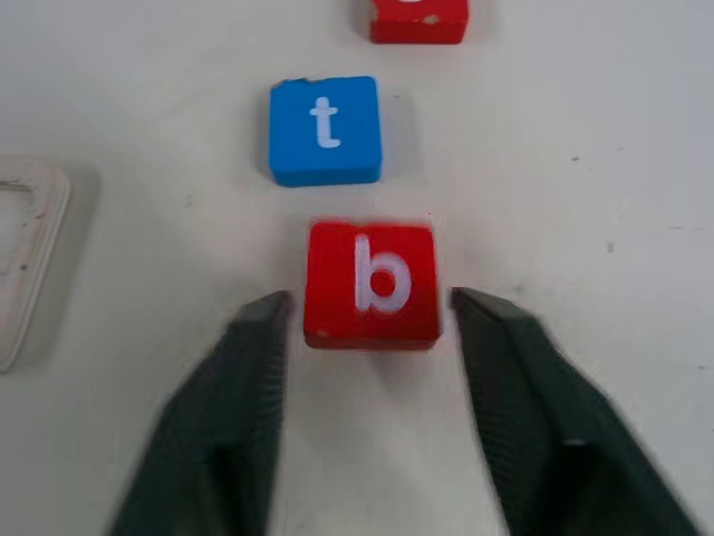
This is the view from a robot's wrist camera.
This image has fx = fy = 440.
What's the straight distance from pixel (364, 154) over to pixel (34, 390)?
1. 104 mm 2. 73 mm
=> 1
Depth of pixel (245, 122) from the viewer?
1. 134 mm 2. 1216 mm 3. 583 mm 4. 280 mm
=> 1
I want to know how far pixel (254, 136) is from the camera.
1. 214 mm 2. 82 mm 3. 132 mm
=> 3
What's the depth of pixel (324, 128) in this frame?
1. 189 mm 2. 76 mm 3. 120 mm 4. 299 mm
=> 3
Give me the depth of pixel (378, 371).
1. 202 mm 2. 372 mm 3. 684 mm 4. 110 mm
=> 4
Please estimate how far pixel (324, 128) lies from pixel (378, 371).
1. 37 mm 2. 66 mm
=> 2
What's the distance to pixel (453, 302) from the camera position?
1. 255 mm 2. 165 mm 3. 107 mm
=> 3
